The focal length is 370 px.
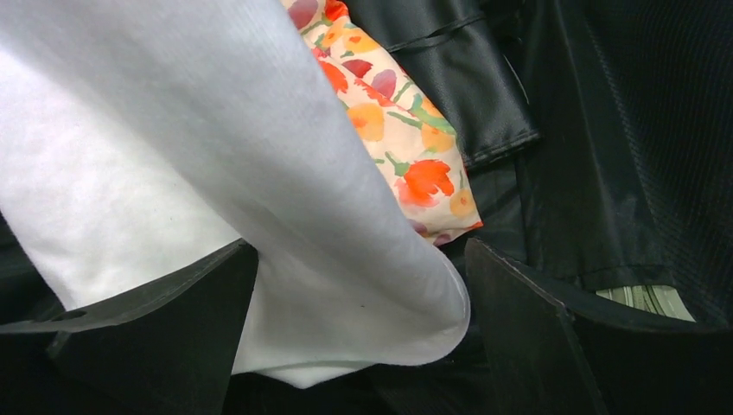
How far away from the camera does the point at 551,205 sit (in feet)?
0.845

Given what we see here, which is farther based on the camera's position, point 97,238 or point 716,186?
point 716,186

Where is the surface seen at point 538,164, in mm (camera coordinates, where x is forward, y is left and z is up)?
(274, -130, 30)

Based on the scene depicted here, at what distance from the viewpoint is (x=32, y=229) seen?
0.134m

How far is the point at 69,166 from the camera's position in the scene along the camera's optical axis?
5.28 inches

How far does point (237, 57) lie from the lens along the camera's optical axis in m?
0.088

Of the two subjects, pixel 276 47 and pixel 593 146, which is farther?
pixel 593 146

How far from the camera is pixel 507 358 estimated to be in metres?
0.107

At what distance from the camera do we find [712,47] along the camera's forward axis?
0.229 metres

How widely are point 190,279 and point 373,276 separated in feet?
0.178

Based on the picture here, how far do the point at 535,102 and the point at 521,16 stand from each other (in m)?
0.088

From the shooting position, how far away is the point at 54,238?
0.136 m

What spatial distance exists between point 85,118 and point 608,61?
33.7 centimetres

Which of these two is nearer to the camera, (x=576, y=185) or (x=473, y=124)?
(x=576, y=185)

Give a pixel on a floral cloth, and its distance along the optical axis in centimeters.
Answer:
[389, 121], 24.5 centimeters

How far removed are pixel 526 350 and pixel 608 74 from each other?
27.1cm

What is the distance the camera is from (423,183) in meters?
0.250

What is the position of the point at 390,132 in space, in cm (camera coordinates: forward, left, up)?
(24.6, -1.8, 4.8)
